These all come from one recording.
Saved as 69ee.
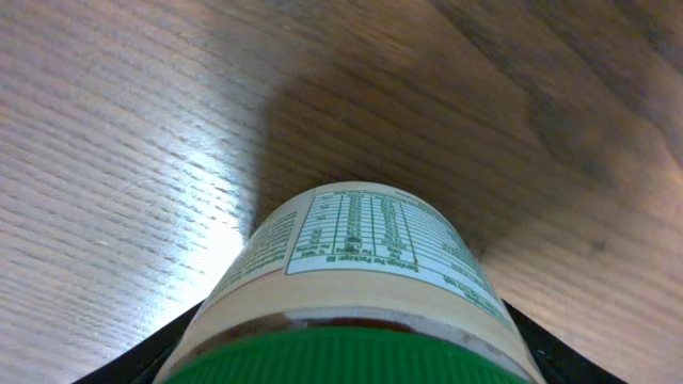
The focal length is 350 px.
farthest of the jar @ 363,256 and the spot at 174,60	spot at 174,60
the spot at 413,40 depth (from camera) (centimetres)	8.8
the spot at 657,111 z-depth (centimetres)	9.6
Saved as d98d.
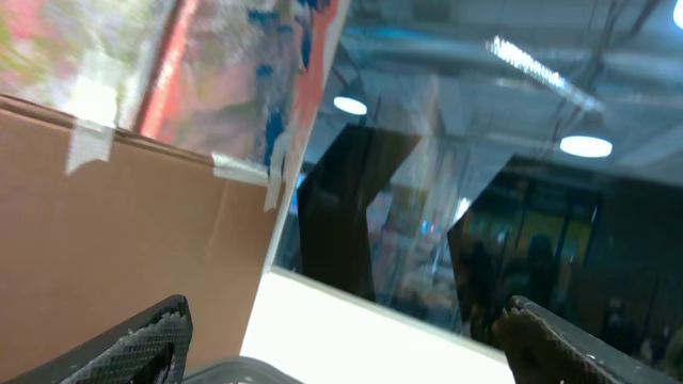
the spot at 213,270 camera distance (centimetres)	72.2
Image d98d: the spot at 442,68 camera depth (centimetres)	84.9
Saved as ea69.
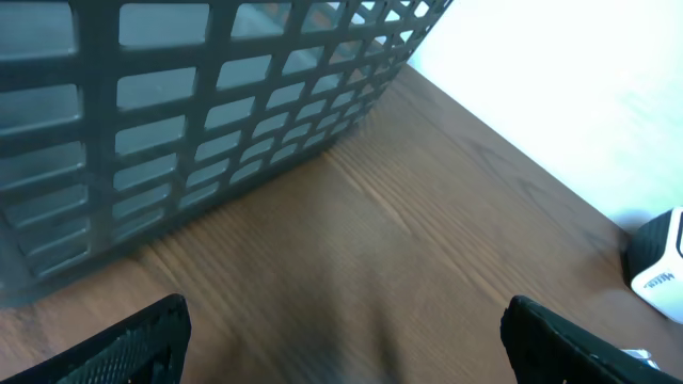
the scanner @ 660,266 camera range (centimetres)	41.4
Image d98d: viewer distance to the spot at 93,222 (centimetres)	47.9
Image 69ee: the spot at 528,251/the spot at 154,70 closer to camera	spot at 154,70
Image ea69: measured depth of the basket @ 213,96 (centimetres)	13.5
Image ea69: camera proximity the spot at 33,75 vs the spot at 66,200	spot at 33,75
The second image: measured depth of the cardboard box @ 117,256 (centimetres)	52.5
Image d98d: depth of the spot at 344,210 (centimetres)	88.1
